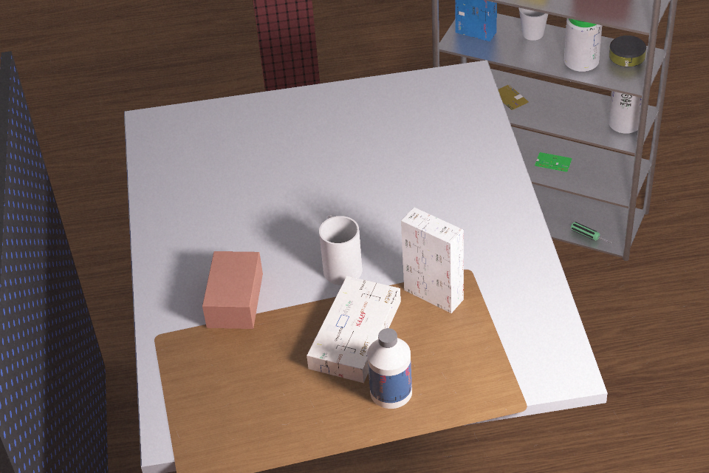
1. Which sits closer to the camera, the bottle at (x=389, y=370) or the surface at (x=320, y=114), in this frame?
The bottle at (x=389, y=370)
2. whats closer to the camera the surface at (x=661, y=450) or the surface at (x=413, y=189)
The surface at (x=413, y=189)
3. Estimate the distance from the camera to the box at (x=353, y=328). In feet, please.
About 7.5 ft
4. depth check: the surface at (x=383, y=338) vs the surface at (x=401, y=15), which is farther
The surface at (x=401, y=15)
